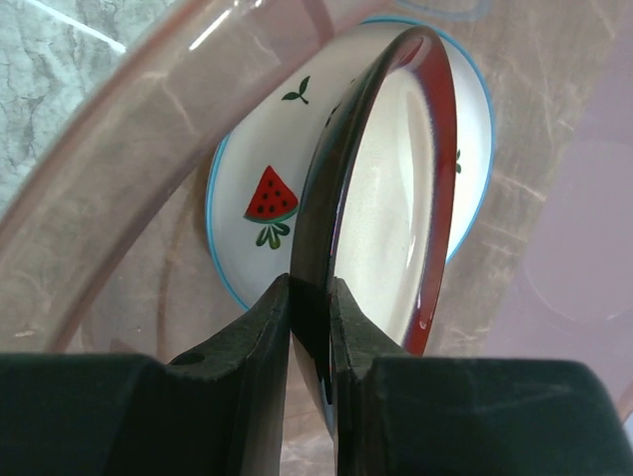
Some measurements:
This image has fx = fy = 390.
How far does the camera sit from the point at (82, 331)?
8.8 inches
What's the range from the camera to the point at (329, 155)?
4.8 inches
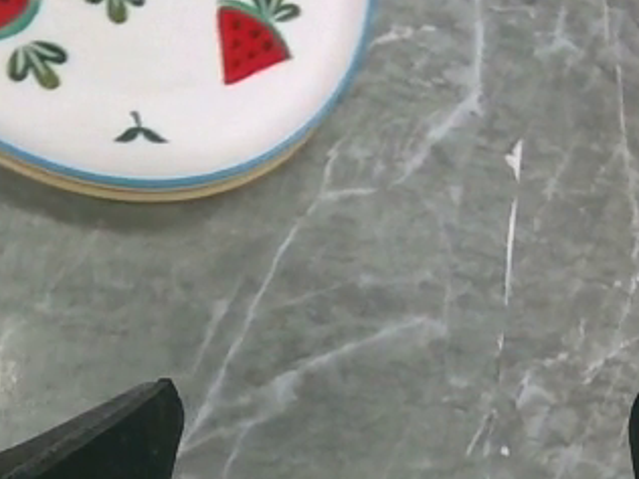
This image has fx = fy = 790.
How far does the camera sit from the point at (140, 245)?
13.6 inches
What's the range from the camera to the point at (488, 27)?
18.0 inches
